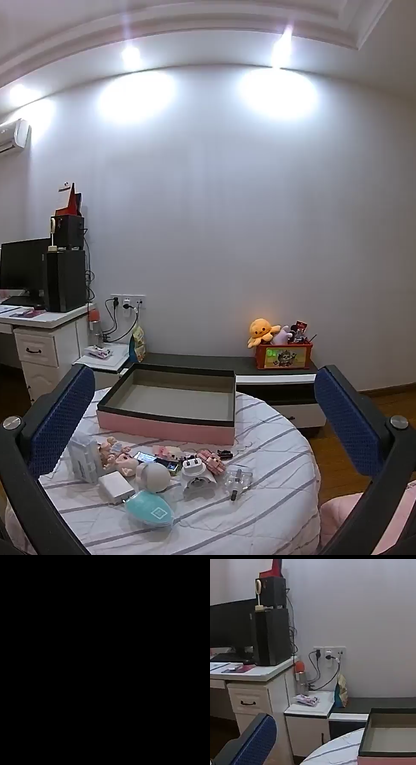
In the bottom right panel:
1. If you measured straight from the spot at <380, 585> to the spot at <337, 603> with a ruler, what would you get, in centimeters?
I get 32 centimeters.
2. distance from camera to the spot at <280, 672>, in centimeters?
The spot at <280, 672> sits about 148 centimeters away.
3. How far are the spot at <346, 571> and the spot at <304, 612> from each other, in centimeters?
approx 42 centimeters
